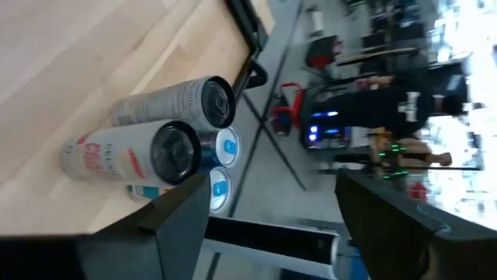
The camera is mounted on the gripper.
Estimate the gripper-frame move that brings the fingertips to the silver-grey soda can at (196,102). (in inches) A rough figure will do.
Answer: Left by 2 inches / up by 0 inches / forward by 6 inches
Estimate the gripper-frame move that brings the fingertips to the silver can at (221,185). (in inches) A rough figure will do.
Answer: Left by 1 inch / down by 4 inches / forward by 6 inches
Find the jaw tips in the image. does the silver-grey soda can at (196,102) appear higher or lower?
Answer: Higher
